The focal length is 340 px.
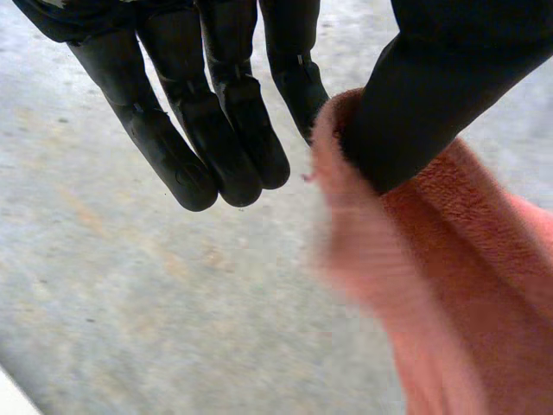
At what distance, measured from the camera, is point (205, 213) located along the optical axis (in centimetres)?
54.1

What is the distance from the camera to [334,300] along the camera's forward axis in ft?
1.763

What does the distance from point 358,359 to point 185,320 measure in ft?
0.898

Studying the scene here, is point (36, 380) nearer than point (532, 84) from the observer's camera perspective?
Yes

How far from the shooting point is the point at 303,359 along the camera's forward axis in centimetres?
52.0

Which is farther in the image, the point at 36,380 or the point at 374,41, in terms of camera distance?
the point at 374,41

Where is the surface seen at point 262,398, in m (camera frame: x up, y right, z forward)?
(-0.282, -0.023, 0.507)

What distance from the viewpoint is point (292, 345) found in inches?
20.56

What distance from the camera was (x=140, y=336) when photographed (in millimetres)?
507

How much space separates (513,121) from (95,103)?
2.427 feet

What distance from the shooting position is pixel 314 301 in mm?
534

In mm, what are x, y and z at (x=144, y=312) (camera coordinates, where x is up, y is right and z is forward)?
(-155, -201, 513)

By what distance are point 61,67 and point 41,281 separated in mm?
350

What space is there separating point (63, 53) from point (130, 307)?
43.9 centimetres

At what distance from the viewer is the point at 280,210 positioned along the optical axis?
1.807 feet

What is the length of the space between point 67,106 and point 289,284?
464 mm

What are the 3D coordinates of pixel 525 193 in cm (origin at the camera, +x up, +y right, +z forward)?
(3.1, 44.2, 59.8)

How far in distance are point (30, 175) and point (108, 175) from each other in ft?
0.394

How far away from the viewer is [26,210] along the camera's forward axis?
1.713ft

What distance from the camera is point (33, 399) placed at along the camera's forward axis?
483 mm
